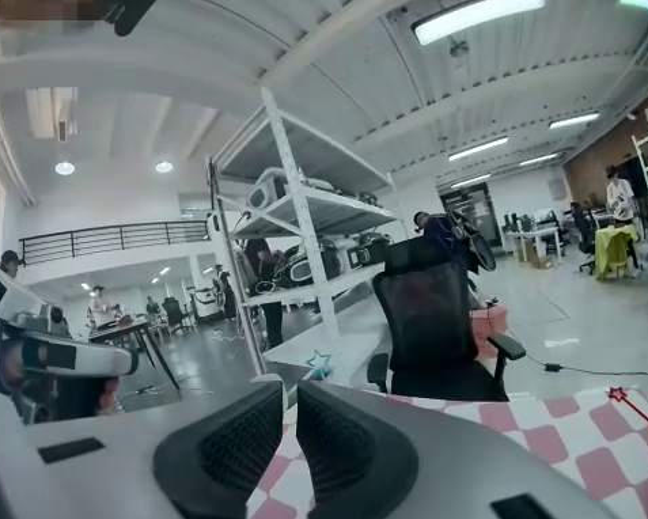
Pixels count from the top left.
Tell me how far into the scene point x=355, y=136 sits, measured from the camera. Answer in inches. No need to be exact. 121 inches
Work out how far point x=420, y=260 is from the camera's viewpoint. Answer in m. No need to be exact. 1.10 meters
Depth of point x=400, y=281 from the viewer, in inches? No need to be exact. 44 inches
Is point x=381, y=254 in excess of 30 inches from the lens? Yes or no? Yes
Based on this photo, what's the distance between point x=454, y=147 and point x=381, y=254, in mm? 4019 millimeters
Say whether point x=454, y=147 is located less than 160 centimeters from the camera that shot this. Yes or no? No
